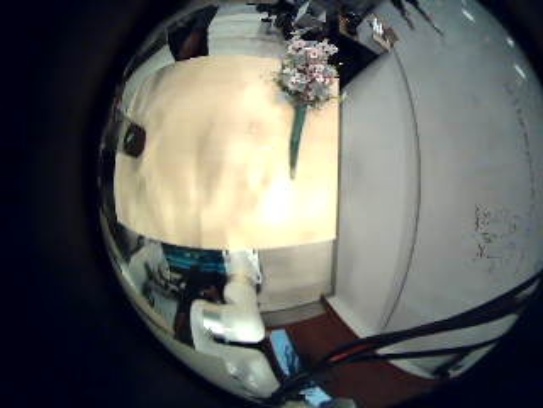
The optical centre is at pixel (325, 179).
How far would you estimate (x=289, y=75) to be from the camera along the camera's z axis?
347 millimetres

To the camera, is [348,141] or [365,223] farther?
[348,141]

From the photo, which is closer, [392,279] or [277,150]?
[277,150]

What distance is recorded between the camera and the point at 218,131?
31.7 cm

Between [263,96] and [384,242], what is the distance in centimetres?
102.9

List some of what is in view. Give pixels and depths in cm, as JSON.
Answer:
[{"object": "bouquet", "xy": [306, 72], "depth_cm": 34.8}, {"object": "table", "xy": [221, 170], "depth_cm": 32.7}]

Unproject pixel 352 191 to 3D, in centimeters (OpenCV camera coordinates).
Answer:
(22.9, 10.1, 110.3)

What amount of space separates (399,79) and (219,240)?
1.302 metres

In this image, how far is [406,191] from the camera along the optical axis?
2.179 ft

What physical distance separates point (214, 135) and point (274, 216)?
0.339 m

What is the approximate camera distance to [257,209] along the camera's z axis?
0.378 metres

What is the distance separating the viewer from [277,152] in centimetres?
41.3

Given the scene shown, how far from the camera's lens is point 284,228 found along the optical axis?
1.374 feet

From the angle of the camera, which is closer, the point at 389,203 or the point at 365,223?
the point at 389,203

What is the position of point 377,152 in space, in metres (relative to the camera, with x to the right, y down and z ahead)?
(0.372, -0.199, 0.871)

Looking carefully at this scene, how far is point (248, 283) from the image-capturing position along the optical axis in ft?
0.940

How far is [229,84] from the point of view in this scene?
32.0cm

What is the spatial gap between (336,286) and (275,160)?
4.947 ft
